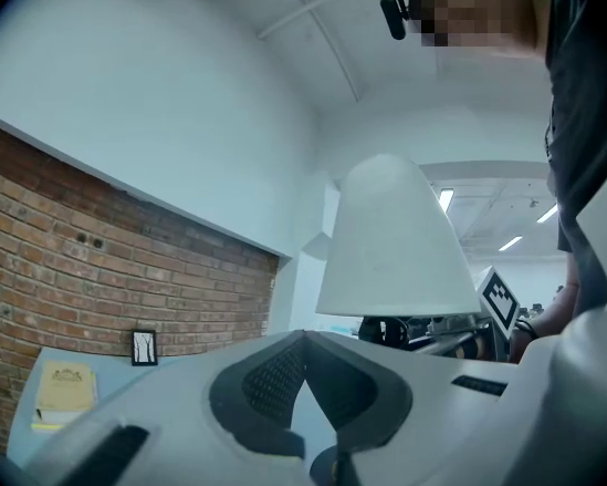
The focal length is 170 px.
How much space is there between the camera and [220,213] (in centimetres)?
75.6

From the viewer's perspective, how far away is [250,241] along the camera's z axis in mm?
941

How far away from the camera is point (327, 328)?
1943 mm

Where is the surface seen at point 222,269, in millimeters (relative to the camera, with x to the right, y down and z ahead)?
(-463, 151, 893)

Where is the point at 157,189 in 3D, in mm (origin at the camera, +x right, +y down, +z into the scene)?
(-565, -211, 511)

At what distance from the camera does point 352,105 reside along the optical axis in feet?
5.163

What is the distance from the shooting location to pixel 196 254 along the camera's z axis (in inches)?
30.12

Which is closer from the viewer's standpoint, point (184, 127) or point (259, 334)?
point (184, 127)

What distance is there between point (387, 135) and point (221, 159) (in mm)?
1368

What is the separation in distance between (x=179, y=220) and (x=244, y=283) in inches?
21.26

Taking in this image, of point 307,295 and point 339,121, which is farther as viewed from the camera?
point 339,121

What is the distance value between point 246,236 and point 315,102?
5.968 feet

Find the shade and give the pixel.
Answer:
(391, 245)

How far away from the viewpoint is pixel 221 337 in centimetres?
83.3

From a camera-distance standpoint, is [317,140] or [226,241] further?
[317,140]

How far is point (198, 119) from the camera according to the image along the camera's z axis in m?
0.636

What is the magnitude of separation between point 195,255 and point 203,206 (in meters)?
0.260

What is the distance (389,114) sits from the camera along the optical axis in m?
1.298
